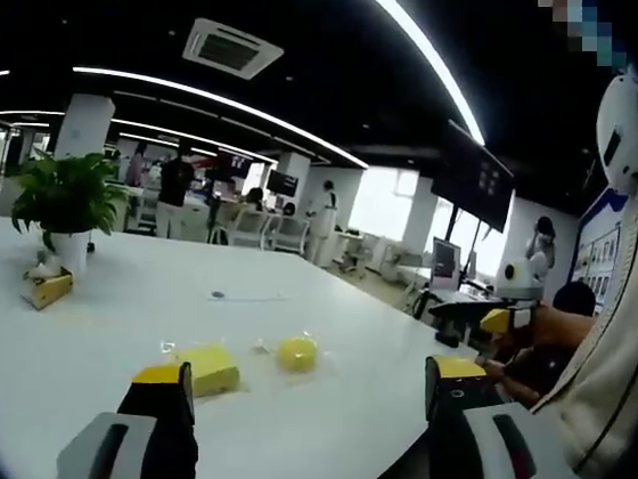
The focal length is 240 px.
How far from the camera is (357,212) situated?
6179 mm

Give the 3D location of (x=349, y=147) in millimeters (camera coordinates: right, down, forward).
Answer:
(716, -2150, 5349)

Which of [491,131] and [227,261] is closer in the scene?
[227,261]

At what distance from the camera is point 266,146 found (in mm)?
6682

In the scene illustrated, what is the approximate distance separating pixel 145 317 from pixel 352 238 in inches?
190.86

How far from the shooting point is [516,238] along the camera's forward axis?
11.232 feet

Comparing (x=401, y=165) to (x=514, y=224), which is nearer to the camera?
(x=514, y=224)

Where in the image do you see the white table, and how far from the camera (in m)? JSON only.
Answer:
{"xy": [111, 319], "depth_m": 0.333}

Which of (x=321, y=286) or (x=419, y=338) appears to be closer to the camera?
(x=419, y=338)

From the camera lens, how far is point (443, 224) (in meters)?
4.726

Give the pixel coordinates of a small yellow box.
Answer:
(48,287)

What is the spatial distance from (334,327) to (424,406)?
0.349 m

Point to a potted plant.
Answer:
(67,199)

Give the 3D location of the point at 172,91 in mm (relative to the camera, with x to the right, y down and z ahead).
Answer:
(-2947, -3094, 3591)

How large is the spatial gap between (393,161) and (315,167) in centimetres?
284.6

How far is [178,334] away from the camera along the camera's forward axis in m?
0.400

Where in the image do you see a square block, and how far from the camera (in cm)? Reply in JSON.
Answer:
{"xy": [207, 367], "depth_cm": 29.9}

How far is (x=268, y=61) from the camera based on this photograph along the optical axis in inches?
80.45

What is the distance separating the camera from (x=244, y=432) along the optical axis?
238 mm

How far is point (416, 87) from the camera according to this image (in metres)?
2.386

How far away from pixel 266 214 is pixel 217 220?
1.193 metres
